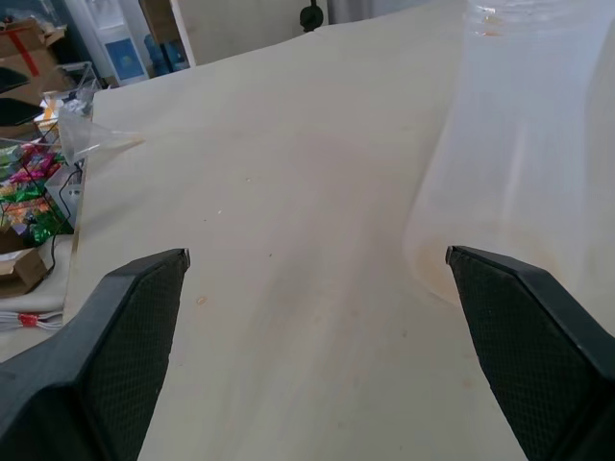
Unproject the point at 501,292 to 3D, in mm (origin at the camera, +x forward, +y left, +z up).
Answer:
(77, -41, -13)

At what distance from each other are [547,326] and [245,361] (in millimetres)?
145

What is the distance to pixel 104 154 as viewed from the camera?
1.404ft

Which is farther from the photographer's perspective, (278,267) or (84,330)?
(278,267)

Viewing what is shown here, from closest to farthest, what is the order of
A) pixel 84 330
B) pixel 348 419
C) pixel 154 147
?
pixel 84 330 < pixel 348 419 < pixel 154 147

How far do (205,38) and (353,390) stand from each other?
0.940m

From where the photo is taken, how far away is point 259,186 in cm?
31.5

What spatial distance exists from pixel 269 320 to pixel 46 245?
3.827 ft

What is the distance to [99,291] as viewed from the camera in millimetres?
69

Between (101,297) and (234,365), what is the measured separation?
12.6 centimetres

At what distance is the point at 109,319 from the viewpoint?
0.205 ft

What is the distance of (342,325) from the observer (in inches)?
7.50

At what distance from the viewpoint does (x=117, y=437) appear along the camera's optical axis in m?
0.062

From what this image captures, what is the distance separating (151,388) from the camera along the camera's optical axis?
75mm

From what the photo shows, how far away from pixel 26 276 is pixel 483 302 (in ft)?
3.861

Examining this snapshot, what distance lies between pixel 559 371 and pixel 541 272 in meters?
0.021

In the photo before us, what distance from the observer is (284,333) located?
192mm

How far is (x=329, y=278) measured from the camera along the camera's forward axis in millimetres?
218

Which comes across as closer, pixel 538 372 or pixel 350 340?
pixel 538 372

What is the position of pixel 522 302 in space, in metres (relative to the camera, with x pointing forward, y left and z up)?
(0.070, -0.041, -0.014)

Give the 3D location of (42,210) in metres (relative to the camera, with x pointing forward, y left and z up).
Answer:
(1.125, 0.777, 0.057)

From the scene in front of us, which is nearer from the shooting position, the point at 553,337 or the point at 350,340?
the point at 553,337

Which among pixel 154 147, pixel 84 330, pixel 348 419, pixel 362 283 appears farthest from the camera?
pixel 154 147
